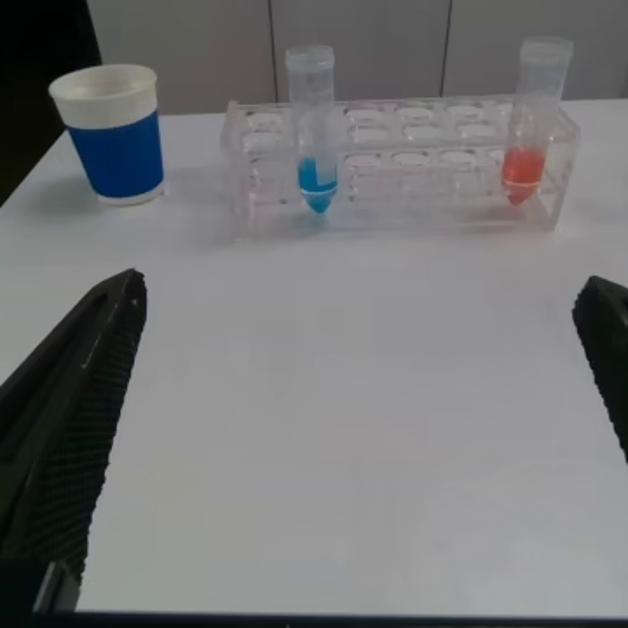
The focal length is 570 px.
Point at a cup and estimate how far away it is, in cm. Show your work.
Location: (121, 129)
Edges: (101, 67), (111, 204)
Span in pixels = sqrt((111 - 101)^2 + (204 - 67)^2) = 137 px
Real span ≈ 10.8 cm
Distance = focal length * real span / span in pixels = 570 * 10.8 / 137 = 44.9 cm
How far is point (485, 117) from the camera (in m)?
0.41
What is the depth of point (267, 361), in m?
0.33
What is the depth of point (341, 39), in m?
1.27
